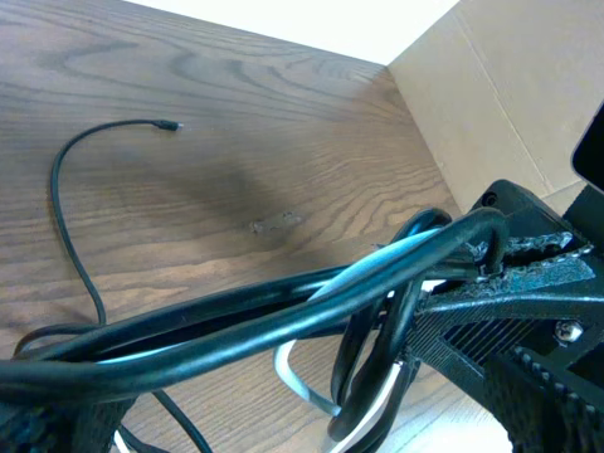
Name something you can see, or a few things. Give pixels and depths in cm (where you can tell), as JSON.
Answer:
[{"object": "white cable", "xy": [286, 370]}, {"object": "small plug", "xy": [167, 123], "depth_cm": 44.7}]

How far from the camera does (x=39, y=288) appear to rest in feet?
1.016

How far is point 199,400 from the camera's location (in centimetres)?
35.1

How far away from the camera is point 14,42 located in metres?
0.376

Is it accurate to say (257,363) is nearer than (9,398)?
No

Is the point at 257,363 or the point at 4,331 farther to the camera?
the point at 257,363

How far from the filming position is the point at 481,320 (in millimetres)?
117

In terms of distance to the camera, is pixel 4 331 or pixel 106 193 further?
pixel 106 193

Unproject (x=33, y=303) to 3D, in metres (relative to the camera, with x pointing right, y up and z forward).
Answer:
(-0.197, -0.057, 0.303)

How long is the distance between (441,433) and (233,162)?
0.439 m

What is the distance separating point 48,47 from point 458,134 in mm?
707

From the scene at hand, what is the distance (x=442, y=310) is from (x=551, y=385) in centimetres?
3.7

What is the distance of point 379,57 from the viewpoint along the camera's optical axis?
0.868 metres

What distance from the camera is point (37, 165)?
0.345m

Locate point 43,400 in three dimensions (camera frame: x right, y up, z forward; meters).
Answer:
(-0.039, -0.026, 0.063)

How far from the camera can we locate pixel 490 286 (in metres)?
0.115

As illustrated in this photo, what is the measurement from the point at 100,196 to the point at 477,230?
0.349m

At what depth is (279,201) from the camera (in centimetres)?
51.5
